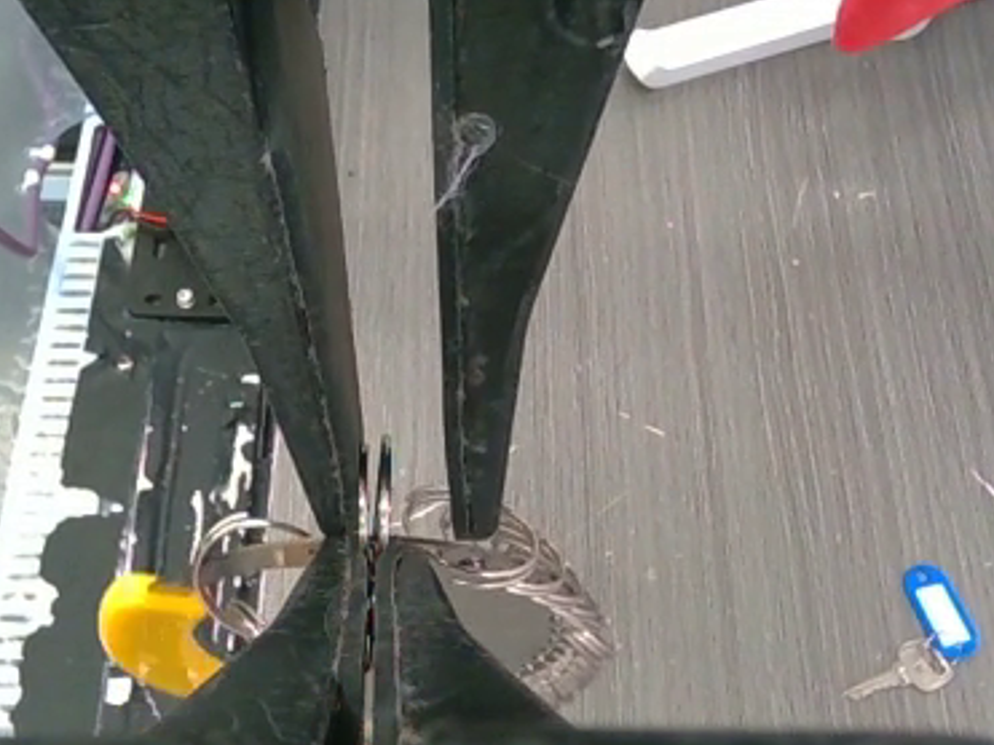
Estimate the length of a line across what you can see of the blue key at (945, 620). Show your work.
Actual span: about 4.8 cm
Edge pixels: (915, 566), (966, 657)
Apparent span = sqrt((966 - 915)^2 + (657 - 566)^2) = 104 px
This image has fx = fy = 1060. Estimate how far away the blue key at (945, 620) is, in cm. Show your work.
Distance = focal length * actual span / apparent span = 1060 * 4.8 / 104 = 48.9 cm
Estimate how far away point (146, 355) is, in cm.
57.9
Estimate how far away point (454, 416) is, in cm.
13.0
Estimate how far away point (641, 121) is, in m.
0.64
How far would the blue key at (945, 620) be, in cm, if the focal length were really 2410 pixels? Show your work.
Distance = focal length * actual span / apparent span = 2410 * 4.8 / 104 = 111.2 cm
